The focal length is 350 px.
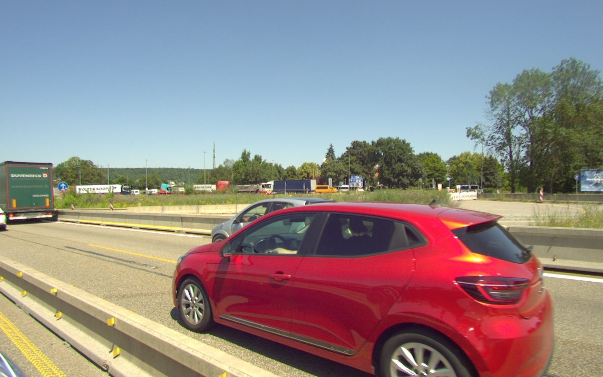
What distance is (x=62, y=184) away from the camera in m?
27.5

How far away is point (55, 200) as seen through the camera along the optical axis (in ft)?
74.8

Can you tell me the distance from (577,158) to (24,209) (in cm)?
7031

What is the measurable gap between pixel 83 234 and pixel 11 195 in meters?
9.75

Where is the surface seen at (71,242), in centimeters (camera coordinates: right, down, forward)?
(-847, 194, 1250)

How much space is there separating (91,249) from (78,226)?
481 inches

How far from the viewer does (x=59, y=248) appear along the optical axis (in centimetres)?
1100

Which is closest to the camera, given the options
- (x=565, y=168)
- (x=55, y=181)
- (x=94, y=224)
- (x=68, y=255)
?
(x=68, y=255)

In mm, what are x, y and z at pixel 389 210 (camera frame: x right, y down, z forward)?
(647, 163, 2604)

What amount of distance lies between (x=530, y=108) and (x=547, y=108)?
2.96 meters

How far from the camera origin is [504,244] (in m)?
2.12

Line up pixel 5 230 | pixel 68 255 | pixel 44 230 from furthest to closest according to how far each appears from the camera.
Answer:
pixel 44 230
pixel 5 230
pixel 68 255

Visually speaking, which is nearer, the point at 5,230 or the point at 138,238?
the point at 138,238

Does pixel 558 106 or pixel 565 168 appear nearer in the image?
pixel 558 106

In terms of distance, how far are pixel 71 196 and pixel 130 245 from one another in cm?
5065

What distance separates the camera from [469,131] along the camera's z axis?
61.1 metres

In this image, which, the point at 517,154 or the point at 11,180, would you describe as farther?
the point at 517,154

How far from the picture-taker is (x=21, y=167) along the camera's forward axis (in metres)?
21.4

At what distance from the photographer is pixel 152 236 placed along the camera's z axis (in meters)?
13.7

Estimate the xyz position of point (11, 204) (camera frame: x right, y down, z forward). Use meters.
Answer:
(-18.06, 0.95, 21.00)

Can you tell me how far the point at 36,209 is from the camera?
2197cm

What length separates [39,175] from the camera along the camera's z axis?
72.4ft

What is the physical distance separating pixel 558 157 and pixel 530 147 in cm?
508
